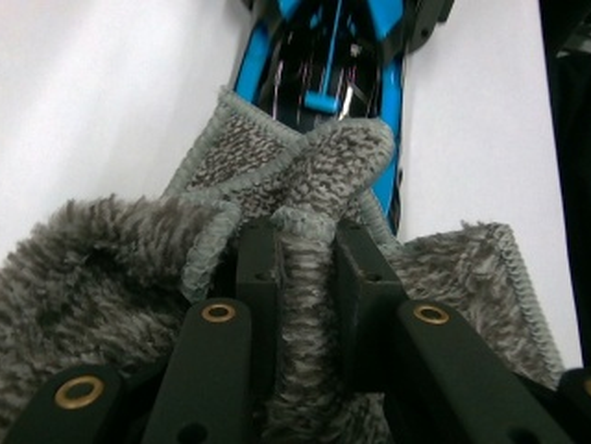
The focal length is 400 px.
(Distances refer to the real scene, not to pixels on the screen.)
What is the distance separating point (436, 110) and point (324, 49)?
0.215 ft

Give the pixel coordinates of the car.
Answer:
(325,56)

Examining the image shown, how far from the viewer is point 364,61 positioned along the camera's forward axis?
0.514 ft

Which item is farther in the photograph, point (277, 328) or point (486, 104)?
point (486, 104)

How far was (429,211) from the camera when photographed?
16.8 cm

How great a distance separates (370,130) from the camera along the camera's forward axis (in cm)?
10.0

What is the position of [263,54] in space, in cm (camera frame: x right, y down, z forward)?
(-1.2, -6.2, 14.8)

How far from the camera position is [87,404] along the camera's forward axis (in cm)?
5.1

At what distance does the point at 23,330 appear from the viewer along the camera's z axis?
0.086 meters

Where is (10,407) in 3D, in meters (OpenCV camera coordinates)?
(-0.059, 0.039, 0.078)

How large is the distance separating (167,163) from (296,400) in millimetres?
110

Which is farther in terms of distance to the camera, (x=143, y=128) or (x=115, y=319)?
(x=143, y=128)

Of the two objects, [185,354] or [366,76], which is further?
[366,76]

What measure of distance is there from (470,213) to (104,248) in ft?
0.460

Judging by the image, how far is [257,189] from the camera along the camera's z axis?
115mm

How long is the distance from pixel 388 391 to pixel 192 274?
47mm

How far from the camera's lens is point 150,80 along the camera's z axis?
168 mm

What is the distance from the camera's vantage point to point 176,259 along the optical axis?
96mm

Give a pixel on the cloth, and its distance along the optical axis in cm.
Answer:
[307, 269], 8.8 cm
